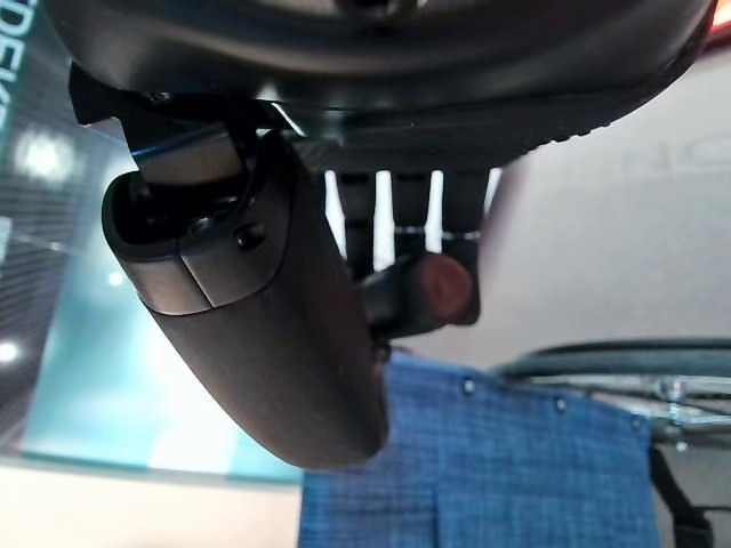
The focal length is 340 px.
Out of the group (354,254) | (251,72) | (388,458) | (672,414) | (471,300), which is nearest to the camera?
(251,72)

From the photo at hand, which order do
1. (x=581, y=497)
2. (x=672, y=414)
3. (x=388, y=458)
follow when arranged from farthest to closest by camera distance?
(x=672, y=414) → (x=581, y=497) → (x=388, y=458)

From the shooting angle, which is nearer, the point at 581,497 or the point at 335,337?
the point at 335,337

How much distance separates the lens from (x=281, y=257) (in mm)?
61

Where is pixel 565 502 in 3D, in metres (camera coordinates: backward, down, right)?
(-0.311, 0.200, 0.184)

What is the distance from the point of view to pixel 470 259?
4.78 inches

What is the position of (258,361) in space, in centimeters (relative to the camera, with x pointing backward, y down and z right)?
(-7.0, 1.6, -2.1)

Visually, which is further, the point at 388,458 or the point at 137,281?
the point at 388,458

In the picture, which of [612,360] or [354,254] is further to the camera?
[612,360]

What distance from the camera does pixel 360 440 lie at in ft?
0.293

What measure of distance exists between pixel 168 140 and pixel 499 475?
337mm

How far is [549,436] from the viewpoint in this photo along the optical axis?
0.330 metres

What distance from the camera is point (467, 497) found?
273mm

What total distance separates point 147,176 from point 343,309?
0.143ft

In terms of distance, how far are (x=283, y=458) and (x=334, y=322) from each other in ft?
0.150

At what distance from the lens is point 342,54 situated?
0.046 metres

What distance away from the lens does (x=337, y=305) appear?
7.3 cm

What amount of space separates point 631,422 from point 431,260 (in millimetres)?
427

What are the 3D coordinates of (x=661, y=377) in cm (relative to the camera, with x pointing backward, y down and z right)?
(-32.3, 8.9, 28.2)

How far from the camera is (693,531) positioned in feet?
1.211

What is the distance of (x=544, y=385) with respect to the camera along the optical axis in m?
0.358

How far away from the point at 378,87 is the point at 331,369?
0.178ft

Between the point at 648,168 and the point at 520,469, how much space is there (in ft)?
2.699
